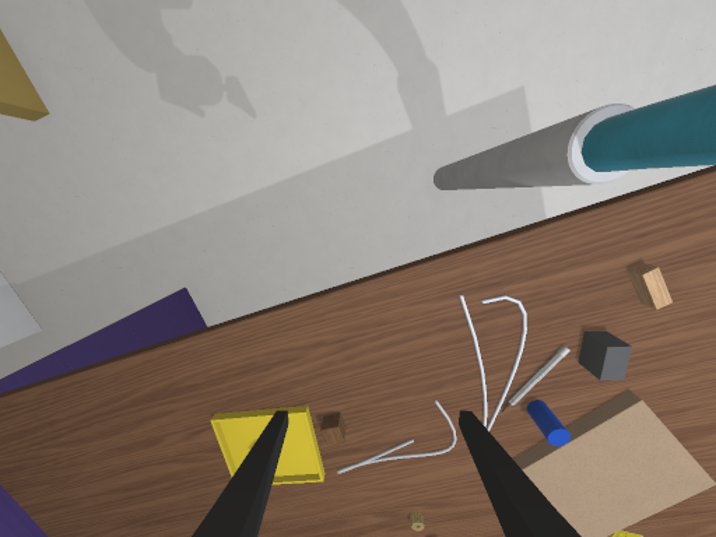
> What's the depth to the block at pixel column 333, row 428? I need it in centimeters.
The camera is 44.2 centimetres from the block at pixel column 333, row 428.
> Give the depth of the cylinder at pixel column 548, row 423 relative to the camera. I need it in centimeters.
Roughly 40.1 centimetres.
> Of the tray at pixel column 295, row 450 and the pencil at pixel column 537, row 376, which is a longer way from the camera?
I'd go with the tray.
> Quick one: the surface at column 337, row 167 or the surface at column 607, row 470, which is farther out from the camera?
The farther one is the surface at column 337, row 167.
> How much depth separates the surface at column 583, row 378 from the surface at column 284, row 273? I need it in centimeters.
Something like 76.4 centimetres.
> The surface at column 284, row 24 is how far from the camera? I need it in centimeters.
93.4 centimetres or so.
